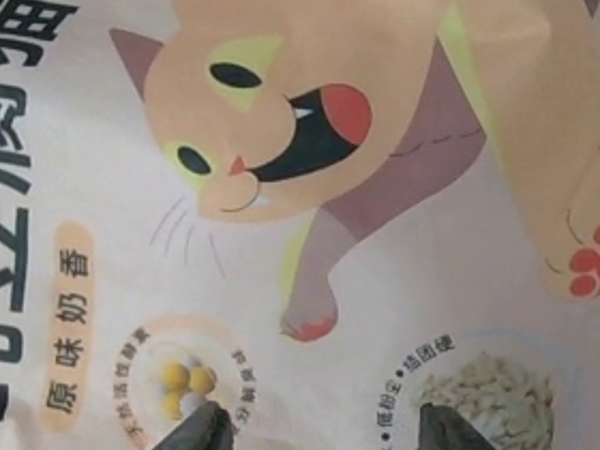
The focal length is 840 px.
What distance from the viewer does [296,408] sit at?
20.5 centimetres

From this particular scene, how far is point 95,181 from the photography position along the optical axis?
0.680 ft

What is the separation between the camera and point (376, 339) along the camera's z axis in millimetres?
195

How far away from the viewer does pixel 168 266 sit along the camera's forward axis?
0.671ft

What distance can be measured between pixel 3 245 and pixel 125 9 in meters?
0.066

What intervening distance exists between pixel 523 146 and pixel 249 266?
2.73 inches

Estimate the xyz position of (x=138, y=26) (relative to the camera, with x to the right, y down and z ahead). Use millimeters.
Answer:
(-39, -48, 215)

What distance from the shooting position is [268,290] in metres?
0.198

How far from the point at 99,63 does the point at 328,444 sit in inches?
4.29

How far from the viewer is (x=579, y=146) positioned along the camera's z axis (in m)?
0.197

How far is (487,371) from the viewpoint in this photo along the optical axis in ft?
0.635

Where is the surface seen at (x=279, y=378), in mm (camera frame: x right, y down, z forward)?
(-5, 37, 203)

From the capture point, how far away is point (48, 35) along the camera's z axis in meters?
0.217

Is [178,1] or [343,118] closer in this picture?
[343,118]

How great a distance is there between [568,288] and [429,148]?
0.154 feet

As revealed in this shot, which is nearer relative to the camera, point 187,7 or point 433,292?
point 433,292

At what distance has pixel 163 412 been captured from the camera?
0.695 ft

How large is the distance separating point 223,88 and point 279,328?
58mm

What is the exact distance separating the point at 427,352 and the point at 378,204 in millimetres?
36

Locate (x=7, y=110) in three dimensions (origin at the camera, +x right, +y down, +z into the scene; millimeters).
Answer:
(-71, -28, 213)
